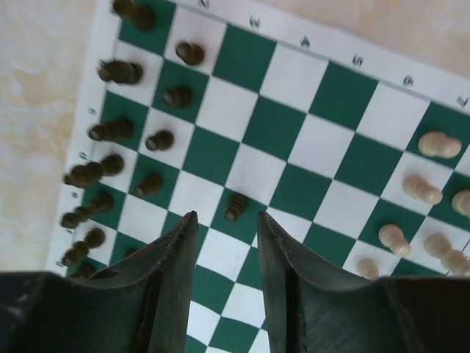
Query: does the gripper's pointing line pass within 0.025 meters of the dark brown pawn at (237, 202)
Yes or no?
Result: no
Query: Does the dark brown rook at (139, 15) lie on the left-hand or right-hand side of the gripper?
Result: left
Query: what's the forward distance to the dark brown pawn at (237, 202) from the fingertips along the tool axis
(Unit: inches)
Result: roughly 1.8 inches
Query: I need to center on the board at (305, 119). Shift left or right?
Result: right
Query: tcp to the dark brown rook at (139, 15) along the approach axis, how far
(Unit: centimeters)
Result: roughly 11.9 centimeters
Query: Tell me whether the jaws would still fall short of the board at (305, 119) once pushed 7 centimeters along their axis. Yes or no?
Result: yes
